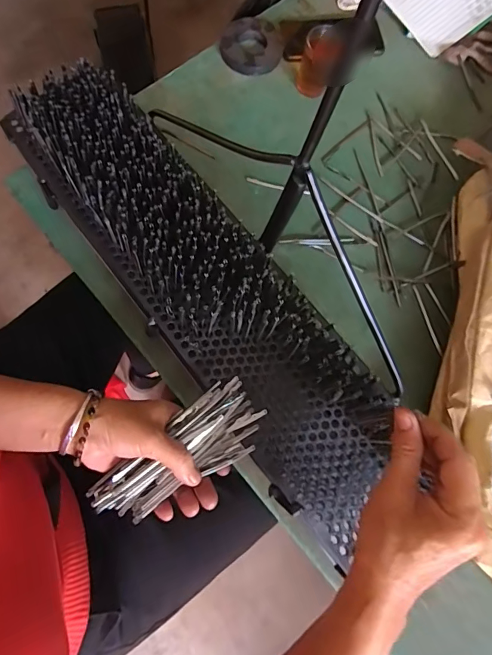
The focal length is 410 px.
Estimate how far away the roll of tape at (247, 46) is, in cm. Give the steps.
Endpoints: (218, 47), (283, 47)
Actual size ≈ 10.2 cm
Apparent size = 283 - 218 = 65 px
Distance from the camera = focal length * actual size / apparent size = 410 * 10.2 / 65 = 64.3 cm
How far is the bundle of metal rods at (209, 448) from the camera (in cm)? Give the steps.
Endpoints: (96, 513), (249, 400)
Actual size ≈ 17.0 cm
Apparent size = sqrt((249 - 96)^2 + (513 - 400)^2) = 190 px
Distance from the camera = focal length * actual size / apparent size = 410 * 17.0 / 190 = 36.7 cm
